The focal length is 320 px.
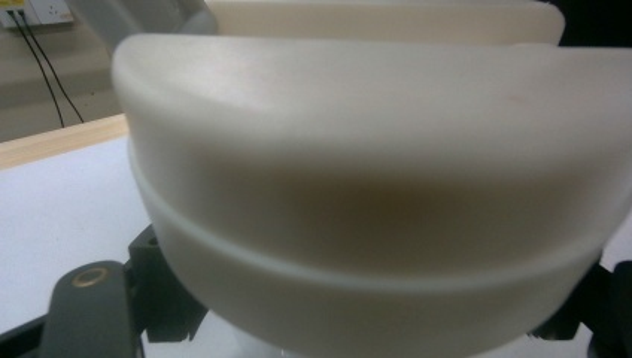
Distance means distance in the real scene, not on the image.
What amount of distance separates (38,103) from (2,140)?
0.527 ft

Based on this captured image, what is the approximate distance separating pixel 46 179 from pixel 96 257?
0.308 feet

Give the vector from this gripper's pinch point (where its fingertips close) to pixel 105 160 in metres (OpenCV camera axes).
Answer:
(-0.160, -0.021, 0.116)

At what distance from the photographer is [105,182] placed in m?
0.210

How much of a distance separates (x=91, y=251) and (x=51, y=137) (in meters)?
0.204

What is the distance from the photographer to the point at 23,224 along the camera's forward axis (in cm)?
17.9

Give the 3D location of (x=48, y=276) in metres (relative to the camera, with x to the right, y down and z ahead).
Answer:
(-0.127, 0.046, 0.152)

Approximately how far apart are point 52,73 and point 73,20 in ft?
0.600

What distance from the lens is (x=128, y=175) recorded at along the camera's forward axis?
0.215 meters

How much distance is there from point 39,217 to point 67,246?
3.8cm

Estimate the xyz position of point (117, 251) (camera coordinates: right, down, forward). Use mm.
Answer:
(-102, 37, 164)

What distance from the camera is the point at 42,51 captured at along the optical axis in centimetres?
98.8

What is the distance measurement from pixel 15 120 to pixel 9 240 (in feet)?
3.911

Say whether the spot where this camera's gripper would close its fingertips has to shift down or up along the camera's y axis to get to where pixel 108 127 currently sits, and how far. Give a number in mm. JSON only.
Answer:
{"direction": "up", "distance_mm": 59}

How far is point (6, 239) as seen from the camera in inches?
6.72

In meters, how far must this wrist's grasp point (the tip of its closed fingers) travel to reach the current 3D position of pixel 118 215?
0.143

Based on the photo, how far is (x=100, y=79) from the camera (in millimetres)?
1141

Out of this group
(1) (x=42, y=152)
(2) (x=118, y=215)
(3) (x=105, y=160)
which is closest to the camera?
(2) (x=118, y=215)

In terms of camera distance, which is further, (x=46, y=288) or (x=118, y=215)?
(x=118, y=215)

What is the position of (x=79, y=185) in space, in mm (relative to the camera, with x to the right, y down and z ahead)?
(-153, 4, 207)

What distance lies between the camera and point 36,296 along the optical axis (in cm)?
14.4

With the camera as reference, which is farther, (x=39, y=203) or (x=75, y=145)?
(x=75, y=145)

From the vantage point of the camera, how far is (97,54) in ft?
3.614

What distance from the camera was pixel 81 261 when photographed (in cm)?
15.8

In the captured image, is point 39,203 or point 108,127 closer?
point 39,203

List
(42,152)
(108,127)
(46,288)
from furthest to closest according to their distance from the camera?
(108,127), (42,152), (46,288)
